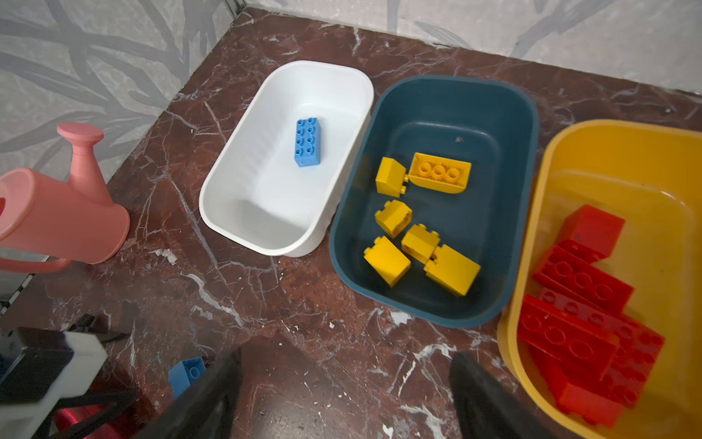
Question: How wide do my fingers need to spread to hold the stray yellow lego @ x=384, y=256? I need it in m. Digits only.
Answer: 0.042

Question: Estimate the distance from the camera to the eight-stud blue brick @ x=308, y=145. I need it in m. Digits only.
Answer: 0.347

Question: Please tell me the depth of the white tub @ x=269, y=203 as seen from the camera. I need it in m. Digits only.
Answer: 0.355

